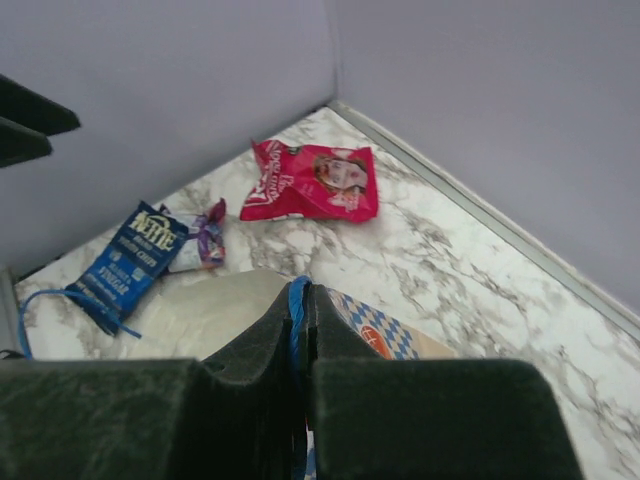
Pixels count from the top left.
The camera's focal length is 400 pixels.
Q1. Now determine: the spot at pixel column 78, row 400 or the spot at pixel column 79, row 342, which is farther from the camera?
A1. spot at pixel column 79, row 342

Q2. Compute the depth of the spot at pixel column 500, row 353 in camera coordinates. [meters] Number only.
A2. 0.525

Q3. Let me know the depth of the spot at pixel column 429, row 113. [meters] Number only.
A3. 0.674

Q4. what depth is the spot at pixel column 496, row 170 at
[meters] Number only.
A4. 0.616

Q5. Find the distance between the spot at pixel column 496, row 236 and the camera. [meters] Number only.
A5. 0.630

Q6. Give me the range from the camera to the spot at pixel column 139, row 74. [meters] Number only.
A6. 0.632

